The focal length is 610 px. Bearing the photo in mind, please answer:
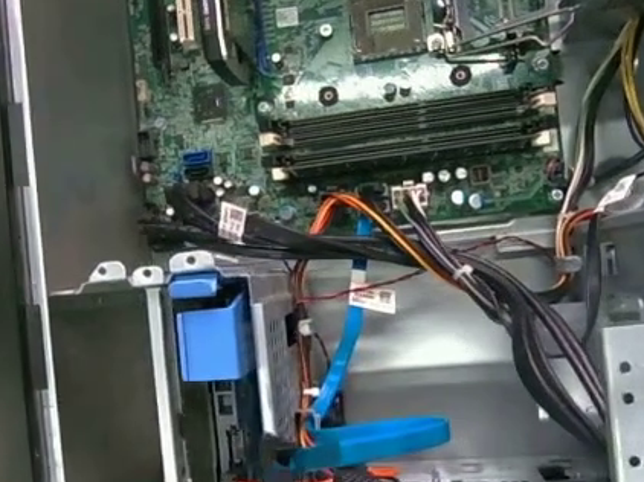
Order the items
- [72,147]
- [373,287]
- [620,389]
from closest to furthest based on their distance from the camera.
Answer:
[620,389]
[72,147]
[373,287]

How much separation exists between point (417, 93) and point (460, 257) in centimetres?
10.8

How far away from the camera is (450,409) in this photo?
1.177 ft

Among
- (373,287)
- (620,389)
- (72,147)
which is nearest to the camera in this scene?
(620,389)

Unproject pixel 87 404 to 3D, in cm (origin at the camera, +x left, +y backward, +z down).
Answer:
(11.1, -27.6, 7.8)

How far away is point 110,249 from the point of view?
304 mm

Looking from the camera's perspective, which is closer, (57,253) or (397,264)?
(57,253)

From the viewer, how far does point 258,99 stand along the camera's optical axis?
14.40 inches

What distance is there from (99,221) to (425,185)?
169 millimetres

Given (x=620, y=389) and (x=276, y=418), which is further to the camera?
(x=276, y=418)

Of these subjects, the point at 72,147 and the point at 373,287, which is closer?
the point at 72,147

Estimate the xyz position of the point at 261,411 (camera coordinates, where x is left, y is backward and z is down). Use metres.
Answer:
(0.023, -0.227, 0.065)

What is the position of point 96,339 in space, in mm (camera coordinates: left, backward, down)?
(113, -296, 50)

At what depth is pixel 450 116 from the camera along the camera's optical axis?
343 mm

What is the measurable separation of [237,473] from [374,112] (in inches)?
8.46

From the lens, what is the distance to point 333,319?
369 millimetres

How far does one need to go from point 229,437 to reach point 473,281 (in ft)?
0.44

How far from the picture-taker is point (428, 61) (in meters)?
0.35

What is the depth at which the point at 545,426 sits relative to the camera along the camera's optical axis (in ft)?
1.15

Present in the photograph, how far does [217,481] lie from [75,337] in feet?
0.34

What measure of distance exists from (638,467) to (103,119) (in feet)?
0.92

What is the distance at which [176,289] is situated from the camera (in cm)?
21.7

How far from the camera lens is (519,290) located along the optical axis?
0.28 meters
